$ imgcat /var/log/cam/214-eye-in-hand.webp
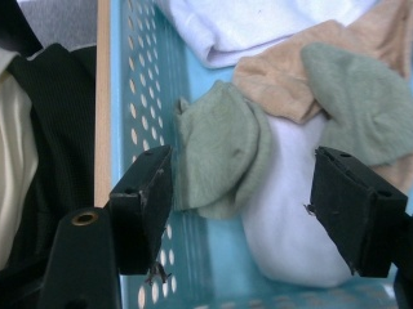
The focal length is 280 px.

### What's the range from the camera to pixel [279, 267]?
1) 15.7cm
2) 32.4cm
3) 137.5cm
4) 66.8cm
1) 15.7cm

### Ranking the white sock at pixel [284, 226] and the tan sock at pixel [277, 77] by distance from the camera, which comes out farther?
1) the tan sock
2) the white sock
1) the tan sock

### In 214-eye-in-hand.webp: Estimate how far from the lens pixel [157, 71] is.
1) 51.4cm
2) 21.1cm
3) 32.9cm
2) 21.1cm

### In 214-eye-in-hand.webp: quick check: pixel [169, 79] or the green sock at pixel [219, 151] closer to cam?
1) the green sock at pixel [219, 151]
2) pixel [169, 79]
1) the green sock at pixel [219, 151]

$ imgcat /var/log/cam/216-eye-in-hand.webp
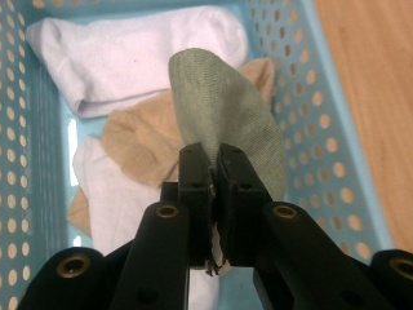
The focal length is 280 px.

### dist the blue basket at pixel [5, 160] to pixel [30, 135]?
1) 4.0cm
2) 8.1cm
1) 4.0cm

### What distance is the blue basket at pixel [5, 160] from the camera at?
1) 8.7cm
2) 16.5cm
2) 16.5cm

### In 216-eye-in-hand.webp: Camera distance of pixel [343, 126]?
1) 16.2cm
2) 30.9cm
1) 16.2cm

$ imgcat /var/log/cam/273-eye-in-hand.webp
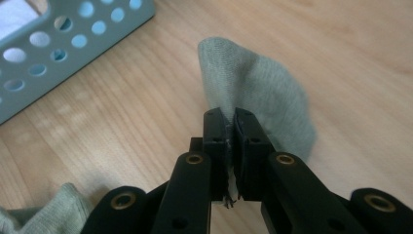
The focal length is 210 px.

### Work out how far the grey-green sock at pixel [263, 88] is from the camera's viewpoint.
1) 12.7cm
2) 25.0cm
1) 12.7cm

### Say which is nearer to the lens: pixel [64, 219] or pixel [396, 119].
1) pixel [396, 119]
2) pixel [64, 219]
2) pixel [64, 219]

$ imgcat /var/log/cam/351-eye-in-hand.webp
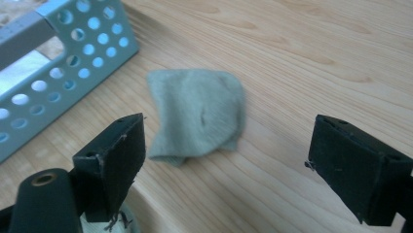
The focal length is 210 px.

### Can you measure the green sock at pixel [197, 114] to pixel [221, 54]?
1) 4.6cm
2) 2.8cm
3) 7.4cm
3) 7.4cm

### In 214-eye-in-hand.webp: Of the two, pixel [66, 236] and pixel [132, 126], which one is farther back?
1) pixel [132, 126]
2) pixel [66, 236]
1) pixel [132, 126]

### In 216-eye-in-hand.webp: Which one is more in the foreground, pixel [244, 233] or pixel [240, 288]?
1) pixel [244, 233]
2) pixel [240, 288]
1) pixel [244, 233]

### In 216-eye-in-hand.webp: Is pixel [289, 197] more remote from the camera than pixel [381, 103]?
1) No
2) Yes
1) No

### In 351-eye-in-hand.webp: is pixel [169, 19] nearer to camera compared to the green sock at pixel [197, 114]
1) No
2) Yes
1) No

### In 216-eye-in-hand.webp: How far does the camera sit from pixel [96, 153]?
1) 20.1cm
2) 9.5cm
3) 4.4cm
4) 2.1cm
1) 20.1cm

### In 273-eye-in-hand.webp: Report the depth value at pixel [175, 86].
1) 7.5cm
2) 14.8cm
2) 14.8cm

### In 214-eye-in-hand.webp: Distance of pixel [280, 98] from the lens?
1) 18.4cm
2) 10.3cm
1) 18.4cm

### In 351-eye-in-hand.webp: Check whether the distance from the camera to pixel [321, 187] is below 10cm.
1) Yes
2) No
2) No

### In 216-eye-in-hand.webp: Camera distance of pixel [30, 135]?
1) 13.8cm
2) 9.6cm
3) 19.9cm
3) 19.9cm

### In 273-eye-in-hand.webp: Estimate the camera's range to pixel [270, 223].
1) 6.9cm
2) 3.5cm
1) 6.9cm

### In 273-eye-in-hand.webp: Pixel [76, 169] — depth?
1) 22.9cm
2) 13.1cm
2) 13.1cm

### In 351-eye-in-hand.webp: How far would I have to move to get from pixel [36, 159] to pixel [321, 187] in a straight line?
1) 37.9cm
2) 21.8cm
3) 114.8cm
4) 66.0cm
2) 21.8cm

